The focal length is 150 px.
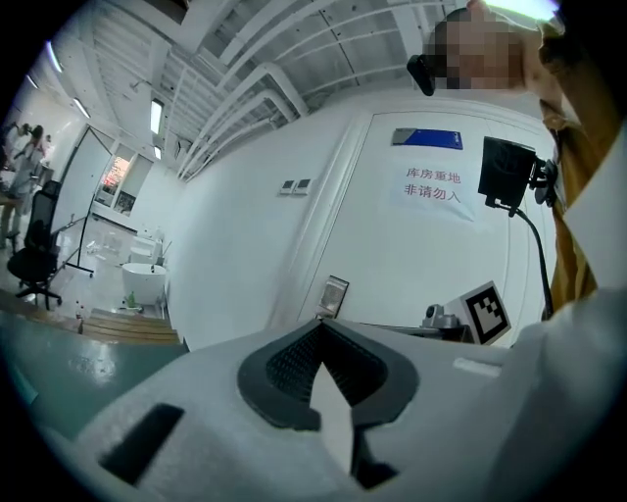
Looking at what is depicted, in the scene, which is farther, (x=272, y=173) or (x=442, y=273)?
(x=272, y=173)

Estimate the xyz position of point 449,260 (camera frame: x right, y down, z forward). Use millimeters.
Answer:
(368, 29, 329)

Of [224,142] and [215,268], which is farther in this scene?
[224,142]

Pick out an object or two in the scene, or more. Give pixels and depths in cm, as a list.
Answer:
- plate [335,293]: 45.7 cm

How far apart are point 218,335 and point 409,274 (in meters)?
1.00

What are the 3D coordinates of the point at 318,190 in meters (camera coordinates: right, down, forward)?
(0.010, -0.246, 0.591)

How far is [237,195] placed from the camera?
41.02 inches

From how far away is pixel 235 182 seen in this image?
1161 millimetres

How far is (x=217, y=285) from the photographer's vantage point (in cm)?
84.2

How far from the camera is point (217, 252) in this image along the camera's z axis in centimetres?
95.7

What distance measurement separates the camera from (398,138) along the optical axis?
50.2 centimetres

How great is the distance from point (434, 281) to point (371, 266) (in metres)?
0.18

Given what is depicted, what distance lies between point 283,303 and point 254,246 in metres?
0.37

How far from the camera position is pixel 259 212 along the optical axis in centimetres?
81.2

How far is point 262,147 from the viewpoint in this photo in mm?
1135

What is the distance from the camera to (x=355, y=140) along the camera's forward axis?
23.64 inches

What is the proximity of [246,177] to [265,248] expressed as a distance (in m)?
0.77

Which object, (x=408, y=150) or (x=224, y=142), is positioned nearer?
(x=408, y=150)
